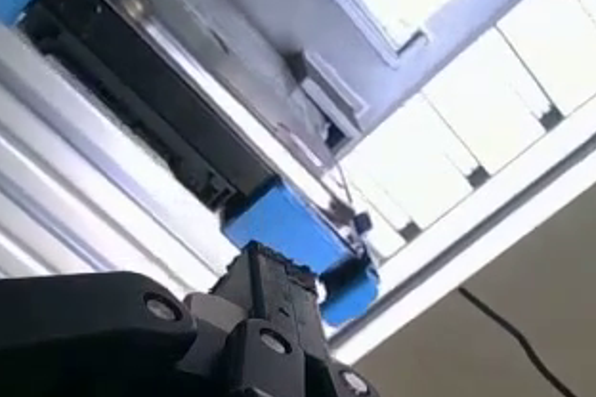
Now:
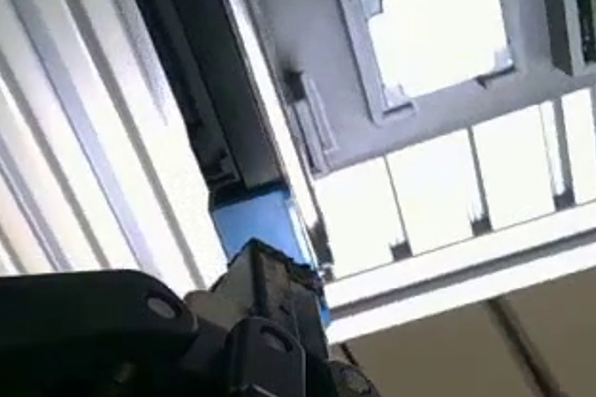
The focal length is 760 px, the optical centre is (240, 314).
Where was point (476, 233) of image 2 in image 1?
[548, 128]
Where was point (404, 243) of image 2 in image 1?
[478, 167]
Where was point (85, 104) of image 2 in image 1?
[124, 165]
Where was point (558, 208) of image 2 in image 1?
out of view
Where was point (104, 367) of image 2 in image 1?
on the gripper
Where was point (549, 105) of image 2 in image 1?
out of view
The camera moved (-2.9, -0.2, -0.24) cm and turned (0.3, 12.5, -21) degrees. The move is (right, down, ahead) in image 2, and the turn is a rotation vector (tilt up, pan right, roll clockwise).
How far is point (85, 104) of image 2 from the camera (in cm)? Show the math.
Same point in image 1: (124, 165)
Lens distortion: small
Without the rotation = (124, 165) rotated by (-0.3, -12.5, 21) degrees = (15, 97)
Shift in x = 15 - 85 = -70 px
Pixels from centre = 15 - 240 = -225 px
Depth = (focal length * move right - pixels from centre * move ahead) / shift = (760 * (-2.9) - (-225) * (-0.24)) / (-70) = (-2204 - 54) / (-70) = -2258 / (-70) = 32.3 cm
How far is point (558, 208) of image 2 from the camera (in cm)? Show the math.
Same point in image 1: out of view, so can't triangulate
Depth: about 35.4 cm
